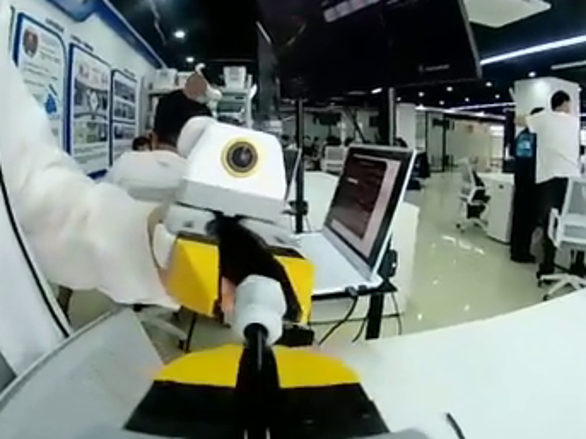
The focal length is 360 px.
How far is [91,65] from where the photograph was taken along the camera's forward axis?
7.563 feet

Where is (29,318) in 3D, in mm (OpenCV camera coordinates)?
(-222, 91, 240)

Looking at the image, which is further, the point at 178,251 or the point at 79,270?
the point at 79,270

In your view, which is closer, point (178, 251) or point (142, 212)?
point (178, 251)

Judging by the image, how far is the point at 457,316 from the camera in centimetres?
228.3

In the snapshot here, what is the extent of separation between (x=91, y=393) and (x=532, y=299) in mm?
3033

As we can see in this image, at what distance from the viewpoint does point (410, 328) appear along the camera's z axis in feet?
7.136

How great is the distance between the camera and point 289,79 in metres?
0.900

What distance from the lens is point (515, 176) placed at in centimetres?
315.8

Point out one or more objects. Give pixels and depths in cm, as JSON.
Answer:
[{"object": "gland", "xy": [253, 310], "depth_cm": 13.0}, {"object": "laptop", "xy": [364, 204], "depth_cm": 73.9}]

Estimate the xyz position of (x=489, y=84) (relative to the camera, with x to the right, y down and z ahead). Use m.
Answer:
(3.395, -2.195, 5.154)

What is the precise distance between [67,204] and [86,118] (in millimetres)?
2580

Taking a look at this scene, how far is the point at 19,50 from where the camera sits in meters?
1.391

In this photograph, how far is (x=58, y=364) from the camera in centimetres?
23.6

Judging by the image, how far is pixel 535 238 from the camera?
307.8 centimetres

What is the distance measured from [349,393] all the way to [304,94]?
0.872m

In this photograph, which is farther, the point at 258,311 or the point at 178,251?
the point at 178,251

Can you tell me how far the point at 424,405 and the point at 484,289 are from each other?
2599 millimetres
